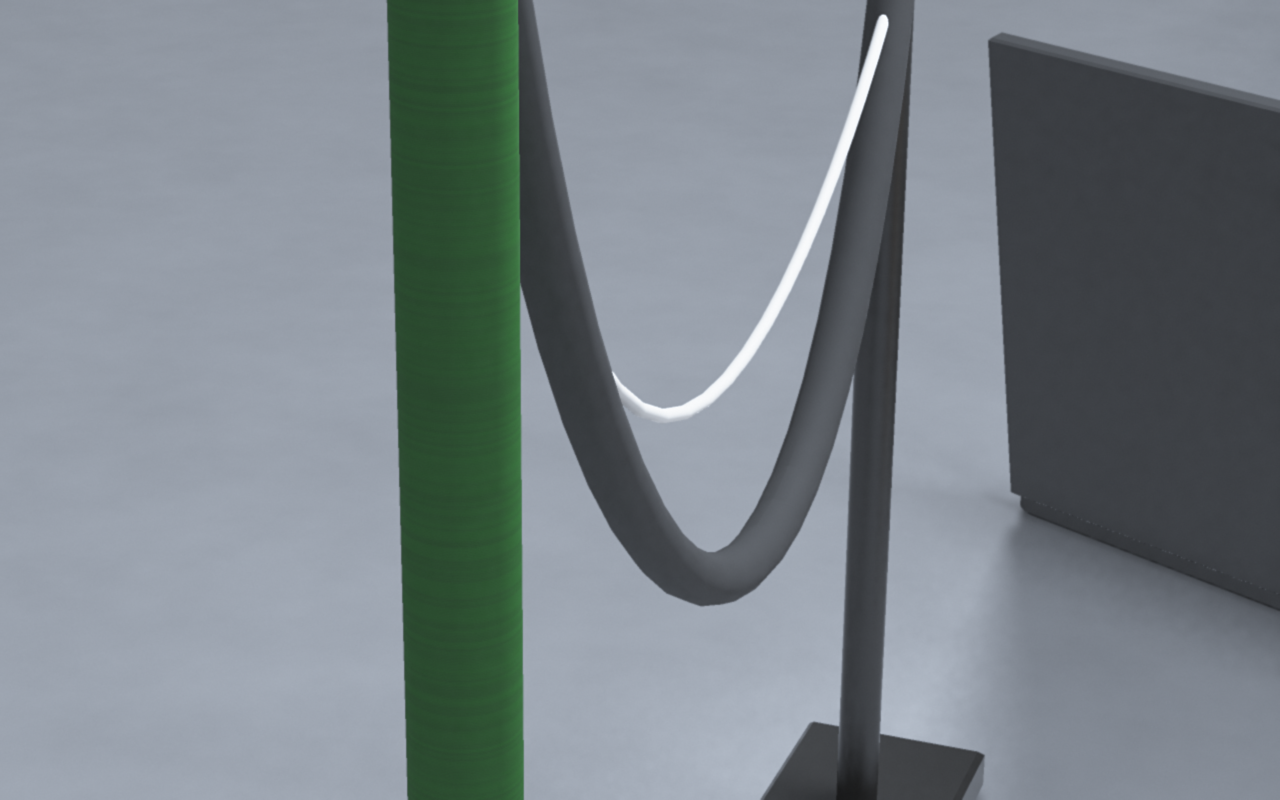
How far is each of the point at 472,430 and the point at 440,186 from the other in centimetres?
4.8

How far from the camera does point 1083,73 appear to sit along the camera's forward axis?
1014 mm

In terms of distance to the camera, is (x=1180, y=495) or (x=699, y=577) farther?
(x=1180, y=495)

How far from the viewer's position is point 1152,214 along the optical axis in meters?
1.02

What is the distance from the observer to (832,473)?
1171 mm

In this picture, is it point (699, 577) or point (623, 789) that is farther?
point (623, 789)

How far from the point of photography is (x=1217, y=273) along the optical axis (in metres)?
1.01

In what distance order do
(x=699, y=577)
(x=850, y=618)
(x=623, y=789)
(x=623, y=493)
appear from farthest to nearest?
(x=623, y=789)
(x=850, y=618)
(x=699, y=577)
(x=623, y=493)

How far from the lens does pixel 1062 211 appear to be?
1.05 meters

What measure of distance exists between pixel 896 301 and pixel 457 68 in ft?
1.14

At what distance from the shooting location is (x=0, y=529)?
1113 mm

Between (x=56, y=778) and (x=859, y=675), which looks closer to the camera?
(x=859, y=675)

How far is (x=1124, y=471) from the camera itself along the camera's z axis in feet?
3.55

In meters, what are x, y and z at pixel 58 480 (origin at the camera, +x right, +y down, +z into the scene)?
(-0.240, 0.033, 1.157)

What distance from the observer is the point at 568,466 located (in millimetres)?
1175

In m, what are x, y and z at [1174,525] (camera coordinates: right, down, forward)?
(0.205, 0.048, 1.075)

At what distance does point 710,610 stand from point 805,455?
0.964 ft

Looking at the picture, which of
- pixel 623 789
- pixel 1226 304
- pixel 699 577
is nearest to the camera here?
pixel 699 577

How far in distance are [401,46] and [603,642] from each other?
1.811 feet

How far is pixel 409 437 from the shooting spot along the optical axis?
0.53m

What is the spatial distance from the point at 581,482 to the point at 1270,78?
0.75m

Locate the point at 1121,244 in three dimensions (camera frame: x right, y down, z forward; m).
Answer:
(0.177, -0.057, 1.035)

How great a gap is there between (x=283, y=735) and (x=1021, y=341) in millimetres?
331
